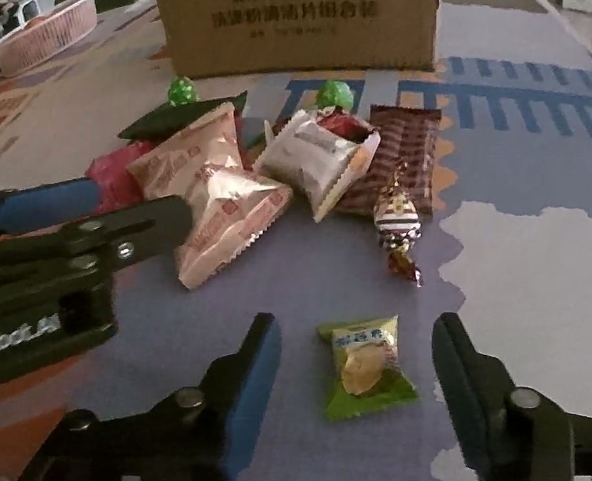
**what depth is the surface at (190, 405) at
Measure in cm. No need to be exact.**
8

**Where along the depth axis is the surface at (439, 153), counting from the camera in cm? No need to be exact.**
21

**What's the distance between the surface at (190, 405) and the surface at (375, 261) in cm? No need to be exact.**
11

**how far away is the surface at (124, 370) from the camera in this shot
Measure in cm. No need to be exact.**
16

